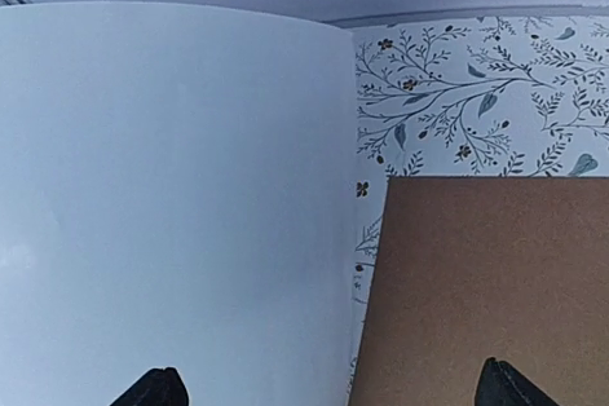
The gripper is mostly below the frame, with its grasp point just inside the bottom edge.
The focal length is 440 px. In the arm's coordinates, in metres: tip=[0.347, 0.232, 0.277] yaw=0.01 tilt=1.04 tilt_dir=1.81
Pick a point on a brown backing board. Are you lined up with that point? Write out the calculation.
Brown backing board: pixel (565, 278)
Where the gripper would land if lowered vertically: (452, 397)
Error right in the picture ≈ 0.106 m
Error up in the picture ≈ 0.081 m
Picture right, in the arm's axes = (cos(yaw), sin(yaw)) = (cos(0.01), sin(0.01)) = (1.000, 0.010)
Picture up, in the arm's axes = (-sin(yaw), cos(yaw)) = (-0.010, 1.000)
Move = error right * picture right + error up * picture up = 0.106 * (1.000, 0.010) + 0.081 * (-0.010, 1.000) = (0.105, 0.082) m
Target = tip + move = (0.347, 0.232) + (0.105, 0.082) = (0.452, 0.314) m
Length of the move = sqrt(0.105^2 + 0.082^2) = 0.133 m
Lined up (within 0.02 m)? 0.133 >= 0.02, so no
